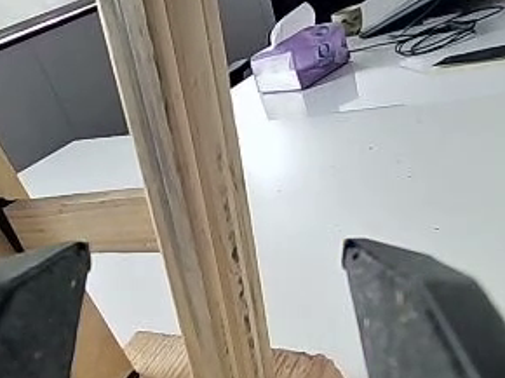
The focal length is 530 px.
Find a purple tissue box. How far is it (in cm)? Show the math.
Position in the image: (288, 67)
Opposite edges: (257, 82), (345, 38)
Size in pixels = √((345 - 257)² + (82 - 38)²) = 98 px
True size ≈ 14.7 cm
Depth = focal length · true size / size in pixels = 530 · 14.7 / 98 = 79.5 cm
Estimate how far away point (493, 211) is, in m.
0.344
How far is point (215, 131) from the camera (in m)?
0.165
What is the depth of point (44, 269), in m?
0.086
